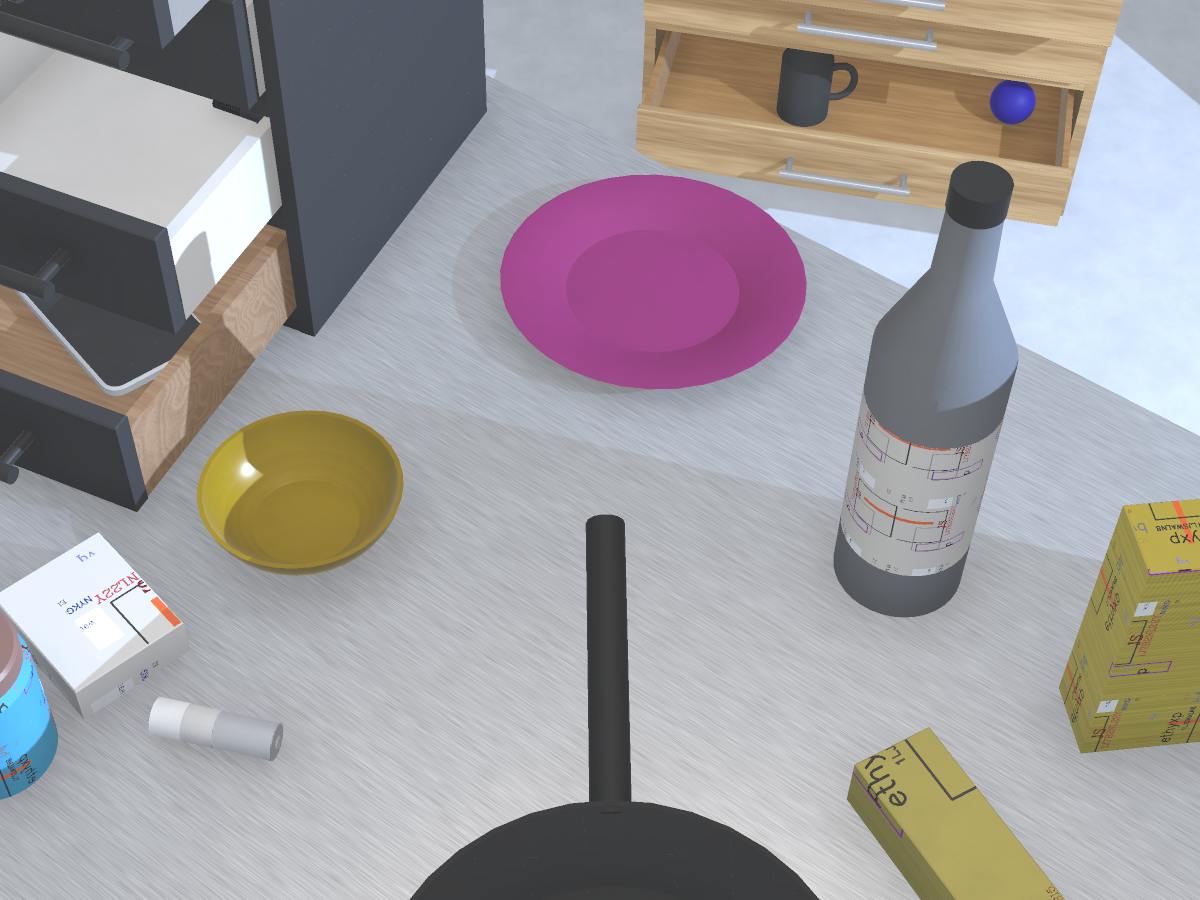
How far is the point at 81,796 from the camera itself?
1.035 metres

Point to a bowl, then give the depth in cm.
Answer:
(300, 492), 117.0 cm

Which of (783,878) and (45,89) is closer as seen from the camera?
(783,878)

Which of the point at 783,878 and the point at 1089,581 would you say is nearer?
the point at 783,878

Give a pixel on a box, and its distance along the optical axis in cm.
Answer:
(93, 624), 107.5 cm

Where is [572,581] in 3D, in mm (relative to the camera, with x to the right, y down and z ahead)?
(-16, 77, 1134)

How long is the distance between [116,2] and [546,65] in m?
1.926

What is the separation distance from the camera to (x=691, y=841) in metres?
0.986

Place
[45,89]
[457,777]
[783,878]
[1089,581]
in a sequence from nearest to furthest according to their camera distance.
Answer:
[783,878], [457,777], [1089,581], [45,89]

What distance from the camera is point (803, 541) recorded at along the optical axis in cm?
115.7

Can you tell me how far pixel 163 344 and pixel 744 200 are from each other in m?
0.405

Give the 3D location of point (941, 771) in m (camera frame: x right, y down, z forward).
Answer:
(0.179, 0.169, 1.012)

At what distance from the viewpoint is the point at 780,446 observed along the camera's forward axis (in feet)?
3.956

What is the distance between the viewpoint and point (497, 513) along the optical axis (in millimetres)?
1167

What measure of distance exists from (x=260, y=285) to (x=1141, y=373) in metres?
1.576

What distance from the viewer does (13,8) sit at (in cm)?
113.7

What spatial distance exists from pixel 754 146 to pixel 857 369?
1287 millimetres

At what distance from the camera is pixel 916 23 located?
2319 mm

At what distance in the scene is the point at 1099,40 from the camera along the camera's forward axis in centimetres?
220.2
